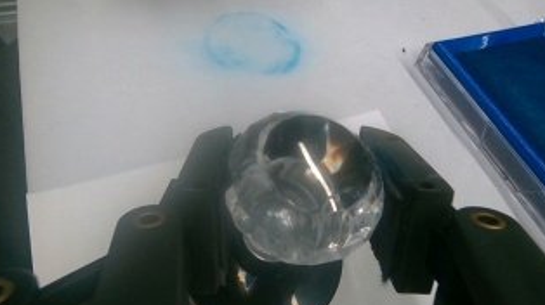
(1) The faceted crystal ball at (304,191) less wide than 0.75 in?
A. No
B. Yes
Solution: A
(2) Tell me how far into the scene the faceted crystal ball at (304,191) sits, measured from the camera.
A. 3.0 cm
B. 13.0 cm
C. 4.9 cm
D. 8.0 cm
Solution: D
